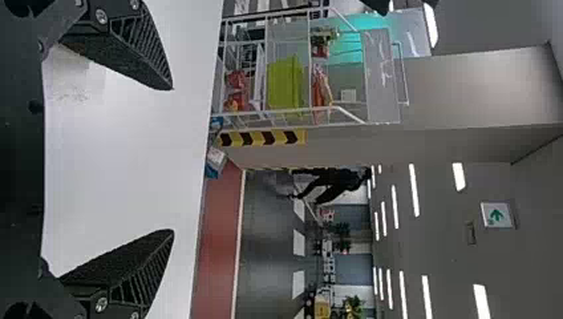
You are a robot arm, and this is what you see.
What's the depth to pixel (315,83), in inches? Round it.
68 in.
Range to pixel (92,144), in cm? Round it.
31 cm.
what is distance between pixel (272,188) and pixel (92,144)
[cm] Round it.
449 cm.
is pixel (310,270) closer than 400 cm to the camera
No.
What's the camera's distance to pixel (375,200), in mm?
9741 mm.
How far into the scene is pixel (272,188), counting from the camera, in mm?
4770 mm.
